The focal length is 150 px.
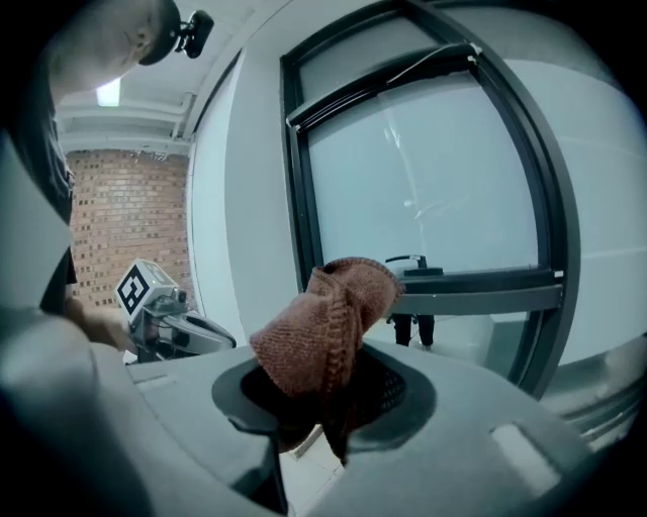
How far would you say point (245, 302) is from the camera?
47.1cm

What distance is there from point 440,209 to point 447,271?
0.19m

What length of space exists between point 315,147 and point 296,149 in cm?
9.4

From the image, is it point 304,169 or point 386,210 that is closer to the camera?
point 386,210

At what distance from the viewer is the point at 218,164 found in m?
0.48

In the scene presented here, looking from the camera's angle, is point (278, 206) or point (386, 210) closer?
point (386, 210)

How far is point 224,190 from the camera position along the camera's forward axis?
43.6 cm

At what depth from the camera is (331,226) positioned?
25.05 inches

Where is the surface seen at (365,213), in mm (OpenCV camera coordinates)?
(148, -168, 544)

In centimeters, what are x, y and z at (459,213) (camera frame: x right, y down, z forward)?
(40.6, -13.7, 36.7)

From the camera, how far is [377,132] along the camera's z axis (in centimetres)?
47.3

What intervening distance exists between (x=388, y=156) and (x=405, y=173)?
94 mm

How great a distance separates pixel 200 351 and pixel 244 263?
36.6cm

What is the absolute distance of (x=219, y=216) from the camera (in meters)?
0.47

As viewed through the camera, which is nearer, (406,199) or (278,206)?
(406,199)

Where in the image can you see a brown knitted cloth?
[329, 324]

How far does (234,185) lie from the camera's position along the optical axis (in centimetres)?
46.2

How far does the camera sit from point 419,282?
1.308ft
